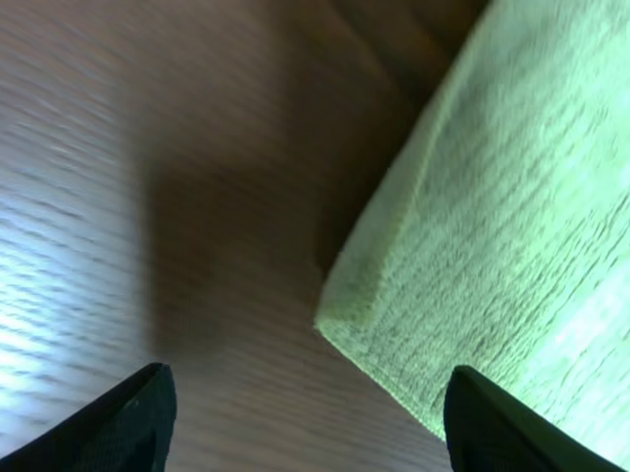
1. Along the tool's pointing axis, how far past the tip is the cloth @ [529, 268] in centimeters? Number only.
7.5
2. Sideways distance, fingertips to the cloth @ [529, 268] in centimeters?
right 8.9
